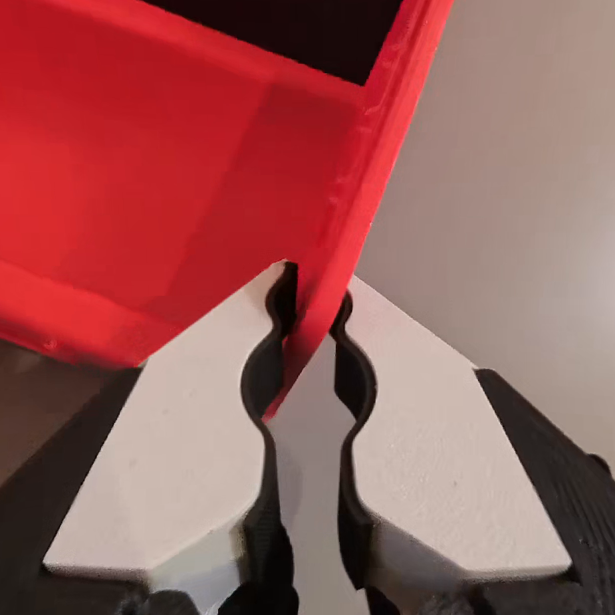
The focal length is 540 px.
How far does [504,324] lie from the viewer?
0.217 m

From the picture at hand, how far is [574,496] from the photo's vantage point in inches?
2.84

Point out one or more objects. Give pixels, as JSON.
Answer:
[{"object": "red bin", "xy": [419, 92]}]

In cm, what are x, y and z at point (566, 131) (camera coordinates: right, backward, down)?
(12.0, -24.8, -8.1)

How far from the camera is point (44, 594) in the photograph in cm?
6.1

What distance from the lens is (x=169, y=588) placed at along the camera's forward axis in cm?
6.3

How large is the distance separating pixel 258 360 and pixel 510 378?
143 millimetres

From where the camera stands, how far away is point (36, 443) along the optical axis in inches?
7.27

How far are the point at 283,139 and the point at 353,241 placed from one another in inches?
4.91

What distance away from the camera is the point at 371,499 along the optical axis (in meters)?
0.072

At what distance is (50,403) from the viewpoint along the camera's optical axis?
0.189 meters

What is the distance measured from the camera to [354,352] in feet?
0.332

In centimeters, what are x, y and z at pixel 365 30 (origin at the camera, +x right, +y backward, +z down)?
(2.1, -19.5, -10.0)
